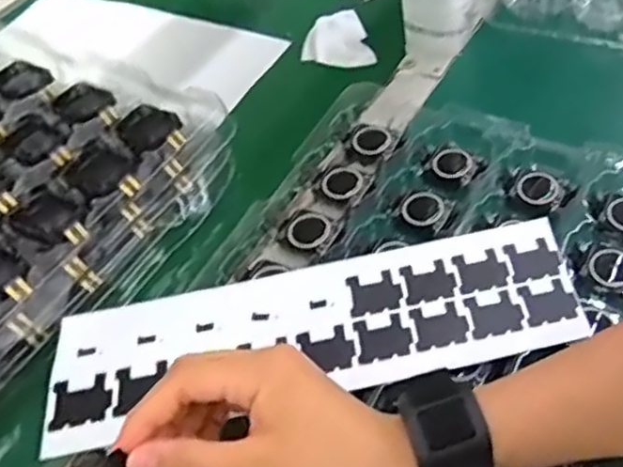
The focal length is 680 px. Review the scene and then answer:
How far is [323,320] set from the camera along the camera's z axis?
0.407 meters

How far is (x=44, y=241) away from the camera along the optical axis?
45.1 centimetres

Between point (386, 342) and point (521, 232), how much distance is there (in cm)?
11.2

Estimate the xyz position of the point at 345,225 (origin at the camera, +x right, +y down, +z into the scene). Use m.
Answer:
(0.024, -0.006, 0.460)

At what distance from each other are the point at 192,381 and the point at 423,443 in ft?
0.343

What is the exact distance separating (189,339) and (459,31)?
32.2cm

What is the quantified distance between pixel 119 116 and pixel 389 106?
7.87 inches

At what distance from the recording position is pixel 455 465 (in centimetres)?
29.8

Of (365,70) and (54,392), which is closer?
(54,392)

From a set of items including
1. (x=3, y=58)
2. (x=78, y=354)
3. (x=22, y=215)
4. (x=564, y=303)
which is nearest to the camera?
(x=564, y=303)

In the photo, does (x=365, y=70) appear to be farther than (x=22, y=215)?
Yes

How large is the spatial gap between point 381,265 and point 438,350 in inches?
2.65

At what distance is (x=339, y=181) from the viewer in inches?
19.20

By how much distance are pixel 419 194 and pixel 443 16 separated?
0.537 feet

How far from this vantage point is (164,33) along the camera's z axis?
2.155 ft

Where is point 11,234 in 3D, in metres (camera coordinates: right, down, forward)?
(-0.178, 0.000, 0.461)

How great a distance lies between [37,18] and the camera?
0.723 meters

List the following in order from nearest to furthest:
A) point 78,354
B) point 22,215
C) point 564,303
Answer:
point 564,303 → point 78,354 → point 22,215

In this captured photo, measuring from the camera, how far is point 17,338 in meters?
0.443

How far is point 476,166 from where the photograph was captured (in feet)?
1.548

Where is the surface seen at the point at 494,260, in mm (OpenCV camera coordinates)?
(114, 17, 411)

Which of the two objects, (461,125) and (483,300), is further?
(461,125)

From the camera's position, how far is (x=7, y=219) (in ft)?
1.546
